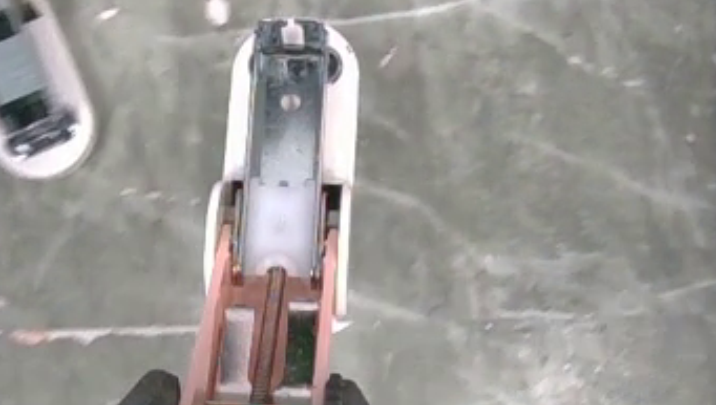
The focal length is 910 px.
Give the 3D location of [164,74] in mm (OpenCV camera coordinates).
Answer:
(-51, -33, 240)

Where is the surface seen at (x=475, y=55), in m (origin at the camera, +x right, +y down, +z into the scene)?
(0.030, -0.038, 0.247)

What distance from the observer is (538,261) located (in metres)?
0.244

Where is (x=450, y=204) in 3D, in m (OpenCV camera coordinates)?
(0.024, 0.001, 0.243)

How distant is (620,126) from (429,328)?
7.4 centimetres

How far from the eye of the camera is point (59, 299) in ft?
0.765

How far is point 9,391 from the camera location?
0.230 meters

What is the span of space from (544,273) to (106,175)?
11.9cm

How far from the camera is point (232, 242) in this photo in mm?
177

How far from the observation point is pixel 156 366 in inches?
9.19

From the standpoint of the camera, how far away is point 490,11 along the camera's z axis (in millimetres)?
249

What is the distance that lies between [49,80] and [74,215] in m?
0.036

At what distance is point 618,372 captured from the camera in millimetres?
243

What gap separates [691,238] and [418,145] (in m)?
0.077

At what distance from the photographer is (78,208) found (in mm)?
236

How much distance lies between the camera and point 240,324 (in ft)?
0.513

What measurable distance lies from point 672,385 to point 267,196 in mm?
131
